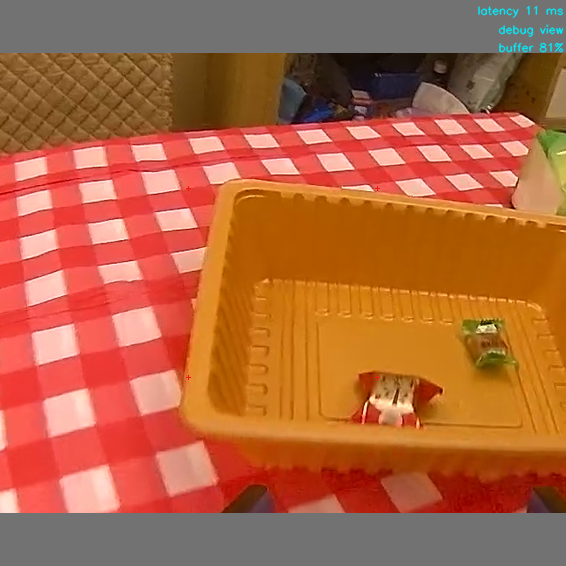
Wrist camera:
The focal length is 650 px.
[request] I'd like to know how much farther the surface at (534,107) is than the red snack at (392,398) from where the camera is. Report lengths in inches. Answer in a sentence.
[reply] That's about 35.7 inches.
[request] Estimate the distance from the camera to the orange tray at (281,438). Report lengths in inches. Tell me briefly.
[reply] About 11.1 inches from the camera.
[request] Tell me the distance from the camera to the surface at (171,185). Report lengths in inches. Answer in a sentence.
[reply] I'd estimate 21.4 inches.
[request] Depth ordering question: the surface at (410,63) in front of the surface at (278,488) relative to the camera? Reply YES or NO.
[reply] NO
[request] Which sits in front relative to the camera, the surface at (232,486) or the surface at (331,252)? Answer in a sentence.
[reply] It looks like the surface at (232,486) is nearer.
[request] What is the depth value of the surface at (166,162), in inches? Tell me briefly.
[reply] 22.6 inches, roughly.
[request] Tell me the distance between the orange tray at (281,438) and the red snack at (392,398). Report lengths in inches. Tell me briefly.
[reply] About 3.4 inches, straight-line.
